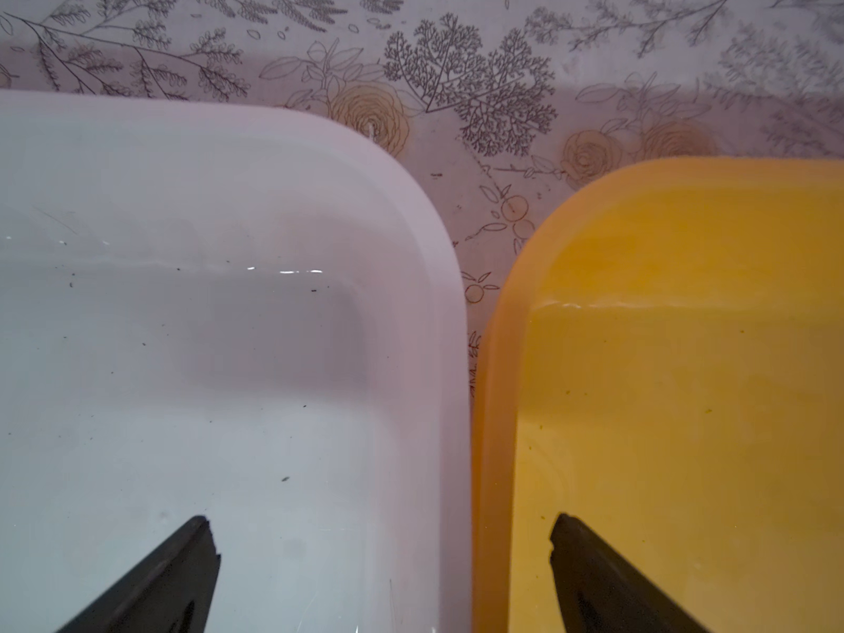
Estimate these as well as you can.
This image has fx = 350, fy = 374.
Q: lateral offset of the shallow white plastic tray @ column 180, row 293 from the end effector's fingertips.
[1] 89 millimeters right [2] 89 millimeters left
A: 2
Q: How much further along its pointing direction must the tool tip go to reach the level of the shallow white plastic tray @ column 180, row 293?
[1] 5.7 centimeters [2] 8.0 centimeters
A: 2
